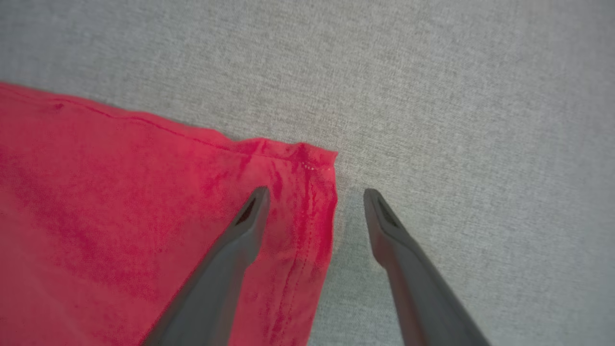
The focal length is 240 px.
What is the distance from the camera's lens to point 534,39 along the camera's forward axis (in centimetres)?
13.7

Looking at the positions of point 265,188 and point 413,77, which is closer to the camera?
point 265,188

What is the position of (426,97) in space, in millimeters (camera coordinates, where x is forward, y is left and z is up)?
(127, -65, 40)

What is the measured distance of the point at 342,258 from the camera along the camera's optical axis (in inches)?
4.79

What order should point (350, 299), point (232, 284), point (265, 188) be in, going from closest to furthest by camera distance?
point (232, 284)
point (265, 188)
point (350, 299)

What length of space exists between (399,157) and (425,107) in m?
0.031

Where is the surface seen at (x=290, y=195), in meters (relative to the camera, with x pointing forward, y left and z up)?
(0.116, 0.008, -0.012)

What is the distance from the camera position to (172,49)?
0.366ft

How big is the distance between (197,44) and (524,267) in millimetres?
220

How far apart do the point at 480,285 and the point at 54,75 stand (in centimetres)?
24.9

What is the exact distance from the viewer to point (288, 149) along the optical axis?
0.116 m

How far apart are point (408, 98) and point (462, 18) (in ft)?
0.201

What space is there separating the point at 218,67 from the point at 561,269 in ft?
0.767

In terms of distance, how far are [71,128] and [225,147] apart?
0.071 m

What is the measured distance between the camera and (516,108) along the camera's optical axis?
0.134 metres

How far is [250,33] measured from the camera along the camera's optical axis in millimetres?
116

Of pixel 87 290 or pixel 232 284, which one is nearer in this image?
pixel 232 284

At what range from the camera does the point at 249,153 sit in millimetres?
114

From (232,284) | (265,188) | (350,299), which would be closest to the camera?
(232,284)

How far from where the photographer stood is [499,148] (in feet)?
0.433

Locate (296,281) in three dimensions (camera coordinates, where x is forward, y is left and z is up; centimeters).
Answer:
(11.8, 0.5, -5.5)

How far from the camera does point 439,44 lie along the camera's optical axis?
12.8cm
